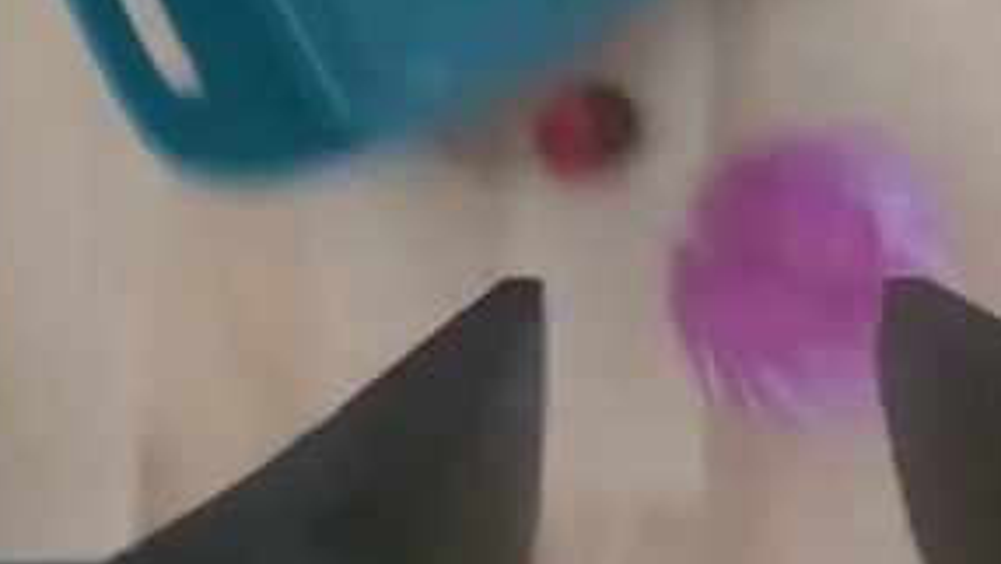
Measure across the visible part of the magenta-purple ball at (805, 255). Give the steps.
Actual span ≈ 5.4 cm
Endpoints: (733, 404), (862, 140)
Span in pixels = √((862 − 733)² + (404 − 140)²) = 294 px
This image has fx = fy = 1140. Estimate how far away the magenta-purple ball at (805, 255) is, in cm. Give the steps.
Depth = focal length × actual span / span in pixels = 1140 × 5.4 / 294 = 20.9 cm
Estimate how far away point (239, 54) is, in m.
0.25
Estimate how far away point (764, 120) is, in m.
0.24
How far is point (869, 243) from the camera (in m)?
0.20
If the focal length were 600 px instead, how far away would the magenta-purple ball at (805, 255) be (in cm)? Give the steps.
Depth = focal length × actual span / span in pixels = 600 × 5.4 / 294 = 11.0 cm
